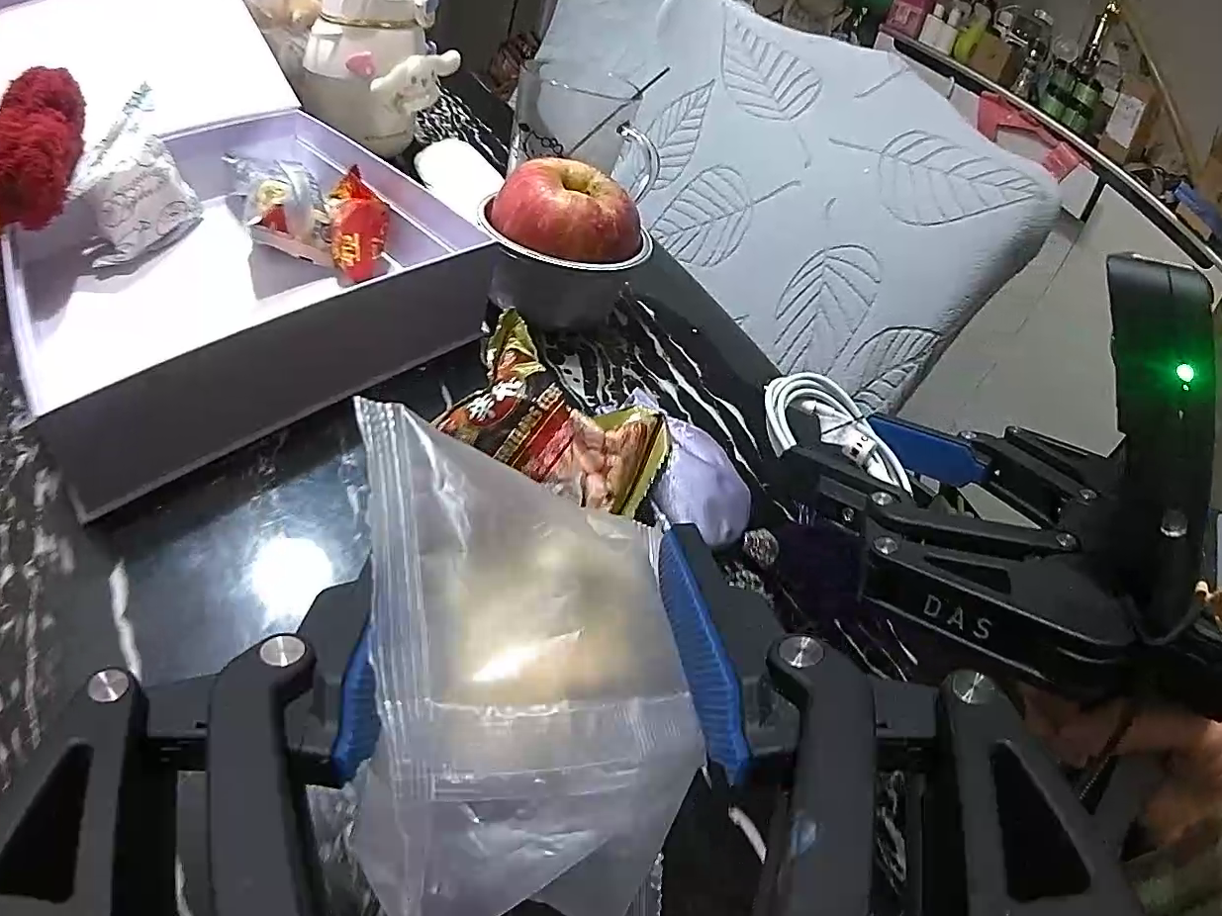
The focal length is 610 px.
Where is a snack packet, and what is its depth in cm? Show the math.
Position in the image: (600, 464)
Opposite edges: (489, 378), (652, 481)
Span in pixels = sqrt((652 - 489)^2 + (481 - 378)^2) = 193 px
Real span ≈ 7.2 cm
Distance = focal length * real span / span in pixels = 610 * 7.2 / 193 = 22.8 cm
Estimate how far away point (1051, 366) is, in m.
1.09
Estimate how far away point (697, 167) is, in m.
0.55
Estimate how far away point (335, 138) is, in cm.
36.2
